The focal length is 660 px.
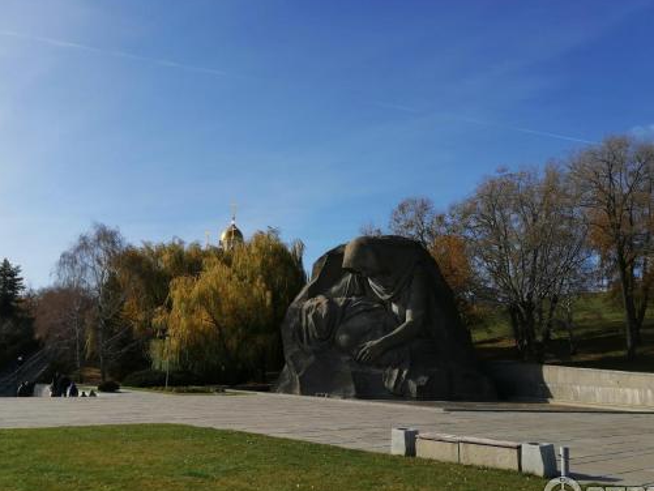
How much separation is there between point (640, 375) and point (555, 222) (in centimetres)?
1192

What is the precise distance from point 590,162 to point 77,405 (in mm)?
27902

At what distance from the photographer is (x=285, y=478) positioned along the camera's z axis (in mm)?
8045

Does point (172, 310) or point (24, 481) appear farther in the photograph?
point (172, 310)

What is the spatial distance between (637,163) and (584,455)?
1131 inches

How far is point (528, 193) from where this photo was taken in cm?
3539

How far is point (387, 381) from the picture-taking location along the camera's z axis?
2299 cm

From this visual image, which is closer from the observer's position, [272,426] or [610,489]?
[610,489]

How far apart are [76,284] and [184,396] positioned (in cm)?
2085

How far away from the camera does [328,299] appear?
2509 cm

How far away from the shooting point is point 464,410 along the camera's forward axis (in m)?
18.5

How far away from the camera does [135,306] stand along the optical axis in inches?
1577

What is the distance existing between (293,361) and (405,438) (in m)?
15.7

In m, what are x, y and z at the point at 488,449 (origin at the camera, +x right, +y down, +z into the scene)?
(2.22, 2.81, 9.07)

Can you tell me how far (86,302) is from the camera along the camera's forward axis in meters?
43.4

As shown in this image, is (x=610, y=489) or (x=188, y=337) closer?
(x=610, y=489)

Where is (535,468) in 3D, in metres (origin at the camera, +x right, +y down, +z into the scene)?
(2.66, 2.84, 8.40)

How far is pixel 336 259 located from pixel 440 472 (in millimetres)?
18036

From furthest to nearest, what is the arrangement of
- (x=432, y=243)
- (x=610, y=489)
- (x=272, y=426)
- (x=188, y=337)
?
(x=432, y=243) > (x=188, y=337) > (x=272, y=426) > (x=610, y=489)

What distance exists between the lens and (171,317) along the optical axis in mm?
33699

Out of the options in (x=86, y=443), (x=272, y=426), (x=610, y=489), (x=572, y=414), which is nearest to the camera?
(x=610, y=489)

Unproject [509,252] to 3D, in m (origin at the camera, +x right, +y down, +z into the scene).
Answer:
(9.73, 0.39, 34.96)

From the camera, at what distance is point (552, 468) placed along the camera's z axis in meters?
8.40
